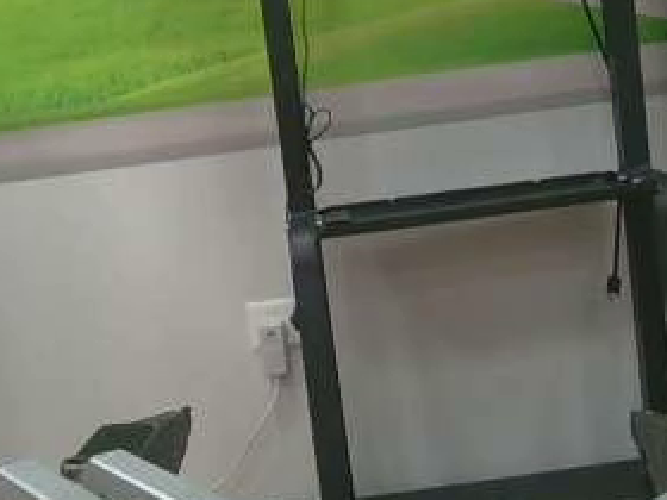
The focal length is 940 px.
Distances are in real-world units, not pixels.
Can you measure the spot at (x=139, y=165) to the spot at (x=549, y=215)? ~69 centimetres
At what distance from the camera does the spot at (x=120, y=279) appear? ~160 centimetres
Give the 3D distance separating the spot at (x=96, y=294) and the spot at (x=60, y=351). ~12 centimetres
How far does the camera sit from the spot at (x=556, y=115)? ~152 centimetres
I'd like the distance from the camera to the spot at (x=549, y=215). ~154 centimetres
Estimate the distance from the camera to the spot at (x=434, y=370). ~160 centimetres
Find the depth of the spot at (x=139, y=165). ~156 centimetres
distance from camera to the spot at (x=96, y=294)? ~160 centimetres
